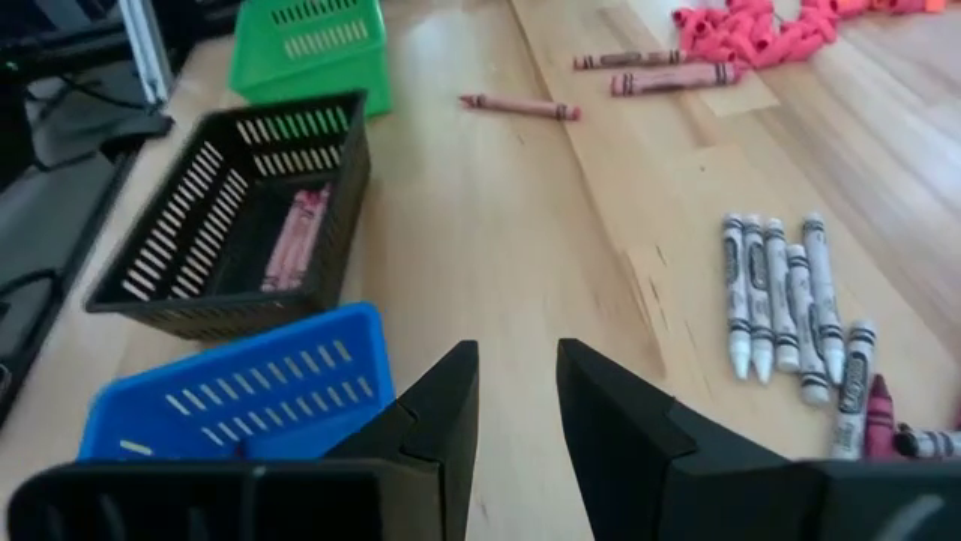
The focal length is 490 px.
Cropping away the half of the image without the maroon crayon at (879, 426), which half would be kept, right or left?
right
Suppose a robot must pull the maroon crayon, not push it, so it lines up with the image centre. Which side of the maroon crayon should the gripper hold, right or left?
left
